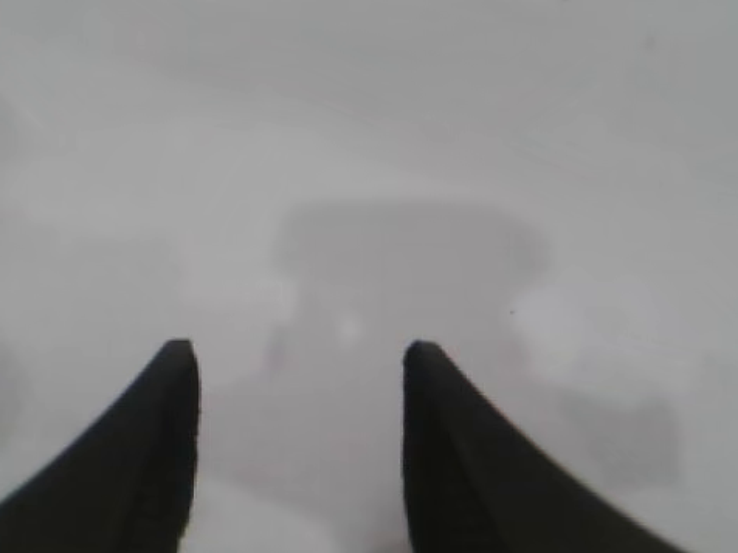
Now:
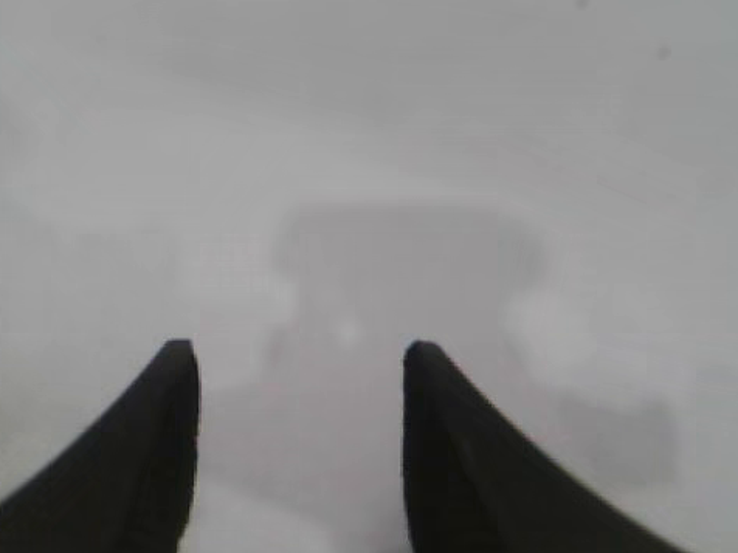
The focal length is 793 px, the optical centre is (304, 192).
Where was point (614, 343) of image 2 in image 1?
[613, 338]
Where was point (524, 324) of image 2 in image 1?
[523, 321]
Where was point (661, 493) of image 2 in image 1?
[661, 488]
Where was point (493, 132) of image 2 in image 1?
[490, 128]
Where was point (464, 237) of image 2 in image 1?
[462, 234]
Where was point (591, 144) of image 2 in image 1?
[588, 139]
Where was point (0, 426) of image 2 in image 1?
[2, 428]
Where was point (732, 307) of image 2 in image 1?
[731, 301]
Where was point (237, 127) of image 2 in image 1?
[234, 126]
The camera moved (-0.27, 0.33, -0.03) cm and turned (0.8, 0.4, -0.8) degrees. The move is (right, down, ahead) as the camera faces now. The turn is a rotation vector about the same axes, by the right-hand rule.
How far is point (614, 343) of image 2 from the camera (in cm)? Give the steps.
Match in image 1: (613, 338)
Lens distortion: small
With the camera's turn undone = (613, 338) rotated by (-0.8, -0.4, 0.8) degrees = (605, 353)
Disparity in y = 353 − 343 = 10 px
Pixels from centre = 353 − 192 = 161 px
Depth = (focal length × move down − pixels from centre × move ahead) / disparity = (793 × 0.33 − 161 × (-0.03)) / 10 = (261.69 − (-4.83)) / 10 = 266.52 / 10 = 26.7 cm
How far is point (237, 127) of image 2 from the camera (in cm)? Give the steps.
Match in image 1: (234, 126)
Lens distortion: small
With the camera's turn undone = (234, 126) rotated by (-0.8, -0.4, 0.8) degrees = (229, 136)
Disparity in y = 136 − 127 = 9 px, too small to triangulate
Estimated depth ≈ 29.5 cm
